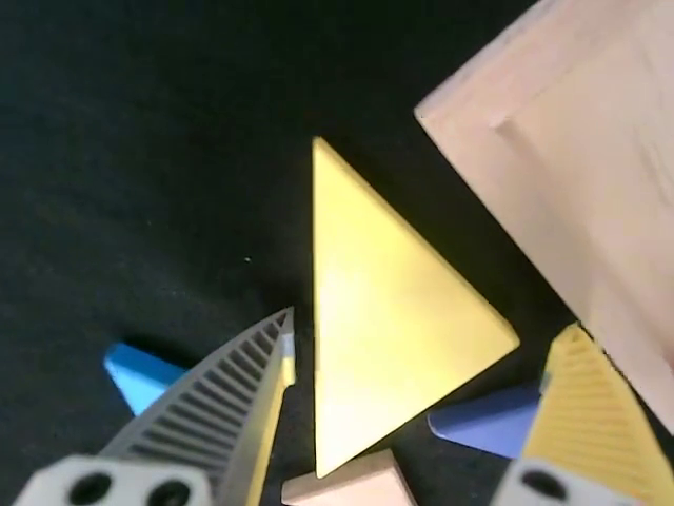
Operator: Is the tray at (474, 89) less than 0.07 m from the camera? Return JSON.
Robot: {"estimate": false}
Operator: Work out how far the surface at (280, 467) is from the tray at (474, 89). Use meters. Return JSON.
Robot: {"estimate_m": 0.118}
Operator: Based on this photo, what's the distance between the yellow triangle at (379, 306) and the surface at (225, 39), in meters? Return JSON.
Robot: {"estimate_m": 0.062}
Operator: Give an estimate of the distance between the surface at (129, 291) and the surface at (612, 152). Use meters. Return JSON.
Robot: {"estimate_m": 0.105}
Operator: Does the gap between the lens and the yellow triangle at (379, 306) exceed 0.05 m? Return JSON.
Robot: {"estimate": true}
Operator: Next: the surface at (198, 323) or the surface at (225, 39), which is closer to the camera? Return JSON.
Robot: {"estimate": "surface at (225, 39)"}
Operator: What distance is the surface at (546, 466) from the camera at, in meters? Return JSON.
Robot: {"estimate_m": 0.073}
